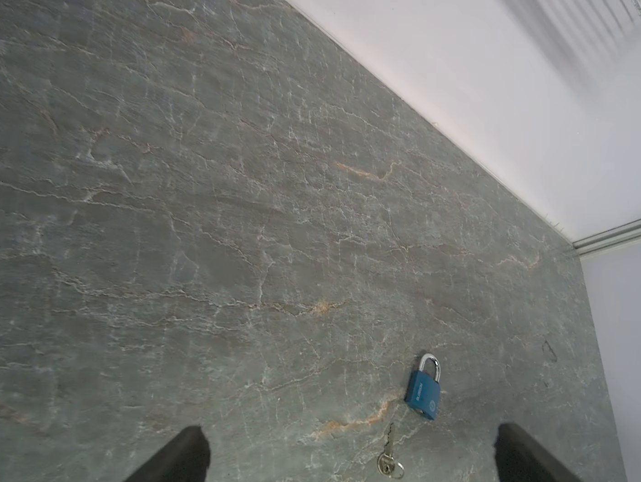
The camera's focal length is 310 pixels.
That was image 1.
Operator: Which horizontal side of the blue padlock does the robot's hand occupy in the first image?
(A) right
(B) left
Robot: B
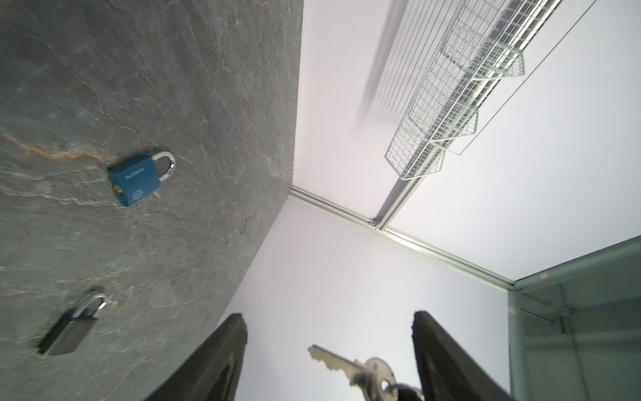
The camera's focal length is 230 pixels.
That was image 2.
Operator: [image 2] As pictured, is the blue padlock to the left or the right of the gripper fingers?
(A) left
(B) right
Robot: A
